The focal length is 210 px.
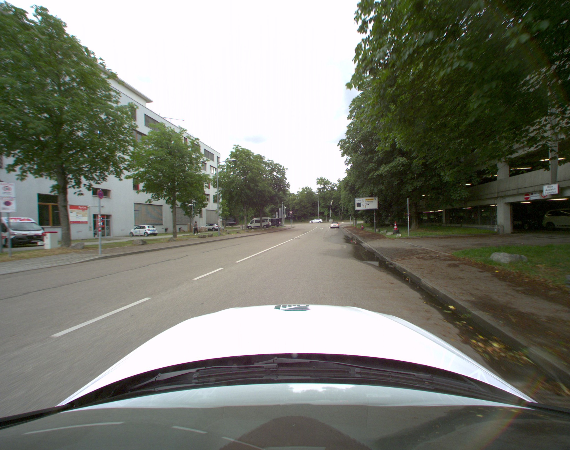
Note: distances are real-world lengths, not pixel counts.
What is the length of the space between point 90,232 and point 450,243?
1431 inches

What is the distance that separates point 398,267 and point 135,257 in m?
10.8

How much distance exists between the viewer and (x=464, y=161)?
6.96 m

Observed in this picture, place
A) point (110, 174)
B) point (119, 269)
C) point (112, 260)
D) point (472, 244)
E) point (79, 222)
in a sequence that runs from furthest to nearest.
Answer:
point (79, 222) → point (110, 174) → point (472, 244) → point (112, 260) → point (119, 269)

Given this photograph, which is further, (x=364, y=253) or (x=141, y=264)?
(x=364, y=253)

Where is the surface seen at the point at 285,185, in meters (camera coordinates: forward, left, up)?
(41.49, 0.71, 7.35)

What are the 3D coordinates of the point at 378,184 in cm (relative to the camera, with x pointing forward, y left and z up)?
(1876, -785, 338)

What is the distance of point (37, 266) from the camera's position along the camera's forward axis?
24.8 feet

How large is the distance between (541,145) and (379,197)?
2022cm

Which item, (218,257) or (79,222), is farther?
(79,222)

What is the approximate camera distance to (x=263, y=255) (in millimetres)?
10265

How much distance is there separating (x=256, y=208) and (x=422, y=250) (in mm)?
36485

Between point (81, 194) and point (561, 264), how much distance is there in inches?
854

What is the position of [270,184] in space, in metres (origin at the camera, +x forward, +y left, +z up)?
(41.13, 3.62, 7.41)

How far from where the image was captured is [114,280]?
5697mm

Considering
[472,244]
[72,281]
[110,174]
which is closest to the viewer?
[72,281]

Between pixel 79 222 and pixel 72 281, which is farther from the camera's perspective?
pixel 79 222

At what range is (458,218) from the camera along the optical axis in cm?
2063

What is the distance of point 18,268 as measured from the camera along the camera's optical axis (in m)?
7.11

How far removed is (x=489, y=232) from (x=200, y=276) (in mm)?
19156

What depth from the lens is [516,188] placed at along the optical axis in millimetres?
13510

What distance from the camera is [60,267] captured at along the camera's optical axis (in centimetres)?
750

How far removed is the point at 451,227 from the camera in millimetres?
19330
